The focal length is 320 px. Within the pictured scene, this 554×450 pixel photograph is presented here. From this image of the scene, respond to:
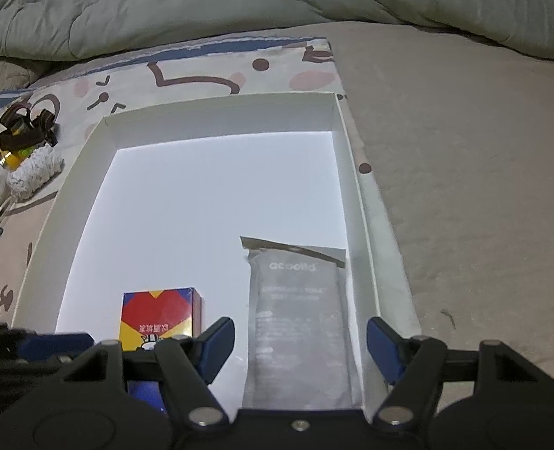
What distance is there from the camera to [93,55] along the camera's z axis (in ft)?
1.911

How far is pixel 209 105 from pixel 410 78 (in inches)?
12.86

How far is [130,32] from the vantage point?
1.798ft

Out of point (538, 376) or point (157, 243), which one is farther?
point (157, 243)

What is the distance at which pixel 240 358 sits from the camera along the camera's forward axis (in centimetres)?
21.5

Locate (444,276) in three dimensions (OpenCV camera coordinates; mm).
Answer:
(148, 45, 257)

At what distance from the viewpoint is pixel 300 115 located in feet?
1.107

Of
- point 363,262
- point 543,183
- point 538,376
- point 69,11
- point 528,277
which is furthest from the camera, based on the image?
point 69,11

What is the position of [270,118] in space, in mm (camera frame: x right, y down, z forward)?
(-9, -116, 341)

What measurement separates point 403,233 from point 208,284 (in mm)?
180

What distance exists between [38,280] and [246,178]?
22.1 centimetres

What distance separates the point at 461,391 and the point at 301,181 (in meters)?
0.232

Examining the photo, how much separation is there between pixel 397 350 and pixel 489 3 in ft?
2.742

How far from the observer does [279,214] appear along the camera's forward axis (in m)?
0.288

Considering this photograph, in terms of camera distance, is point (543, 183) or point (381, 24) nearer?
point (543, 183)

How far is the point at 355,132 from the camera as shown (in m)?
0.334

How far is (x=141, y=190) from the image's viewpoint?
0.318 metres

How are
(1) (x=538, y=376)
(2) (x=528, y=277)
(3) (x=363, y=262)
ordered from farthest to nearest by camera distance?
1. (2) (x=528, y=277)
2. (3) (x=363, y=262)
3. (1) (x=538, y=376)

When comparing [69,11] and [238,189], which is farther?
[69,11]

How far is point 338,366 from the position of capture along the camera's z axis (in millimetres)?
190

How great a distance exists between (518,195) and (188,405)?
0.399 metres

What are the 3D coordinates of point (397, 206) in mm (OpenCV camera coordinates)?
(119, -19, 307)

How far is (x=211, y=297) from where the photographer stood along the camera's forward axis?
24.4 cm
